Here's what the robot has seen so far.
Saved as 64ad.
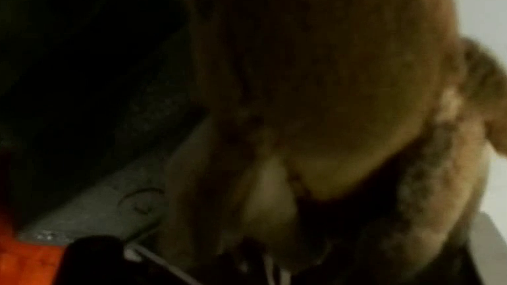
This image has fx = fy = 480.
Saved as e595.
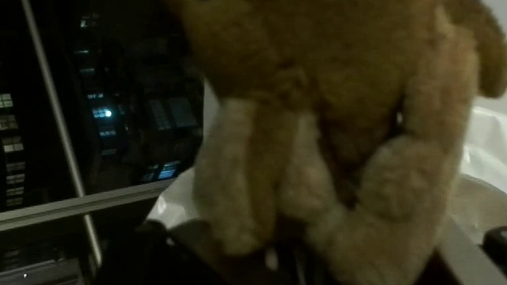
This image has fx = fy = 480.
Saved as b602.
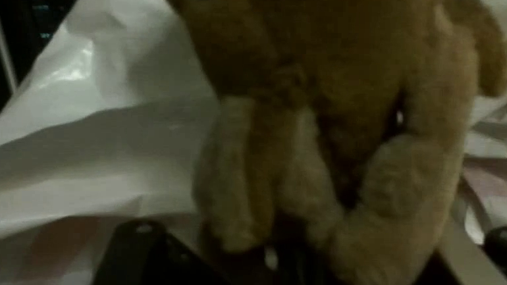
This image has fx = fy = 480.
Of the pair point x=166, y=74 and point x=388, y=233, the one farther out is point x=166, y=74.
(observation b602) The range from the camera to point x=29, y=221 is 0.142 m.
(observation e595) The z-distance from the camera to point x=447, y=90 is 0.087 m.
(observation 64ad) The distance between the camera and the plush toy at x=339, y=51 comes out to 0.079 m.
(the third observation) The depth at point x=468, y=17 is 0.092 m.
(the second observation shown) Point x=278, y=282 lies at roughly 0.096 m from the camera.
